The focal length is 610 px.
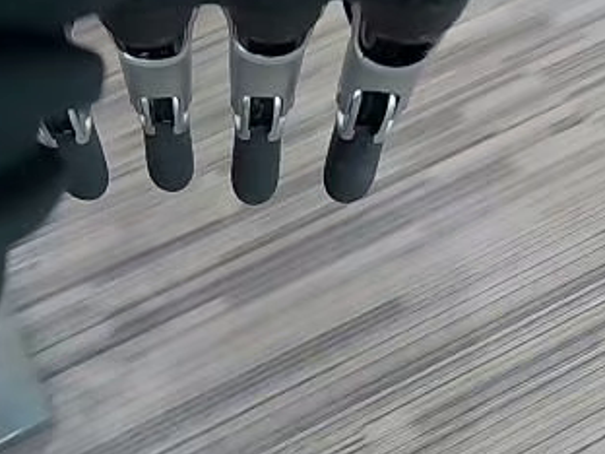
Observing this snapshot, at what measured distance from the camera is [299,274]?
0.659m

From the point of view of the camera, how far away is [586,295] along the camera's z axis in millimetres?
661

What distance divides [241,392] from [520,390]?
26.6cm

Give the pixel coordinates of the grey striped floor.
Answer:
(551,338)

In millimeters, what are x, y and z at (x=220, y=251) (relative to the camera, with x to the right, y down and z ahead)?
(-90, 25, 668)

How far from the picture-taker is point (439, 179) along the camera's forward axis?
2.394 ft

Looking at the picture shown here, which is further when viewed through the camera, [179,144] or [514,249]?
[514,249]

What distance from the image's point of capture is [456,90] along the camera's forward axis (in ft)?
2.618

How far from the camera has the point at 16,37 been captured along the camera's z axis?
0.086m

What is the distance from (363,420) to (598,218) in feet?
1.098

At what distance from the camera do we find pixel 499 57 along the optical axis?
0.826 m

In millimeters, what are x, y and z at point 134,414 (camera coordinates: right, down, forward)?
(-162, 181, 565)

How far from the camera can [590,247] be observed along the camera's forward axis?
69.1cm

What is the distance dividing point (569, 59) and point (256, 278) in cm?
46.4

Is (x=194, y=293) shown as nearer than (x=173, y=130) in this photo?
No

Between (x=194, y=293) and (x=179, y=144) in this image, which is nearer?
(x=179, y=144)

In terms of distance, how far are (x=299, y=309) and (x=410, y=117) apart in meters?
0.278

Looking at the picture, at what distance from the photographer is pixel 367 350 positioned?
0.618 metres
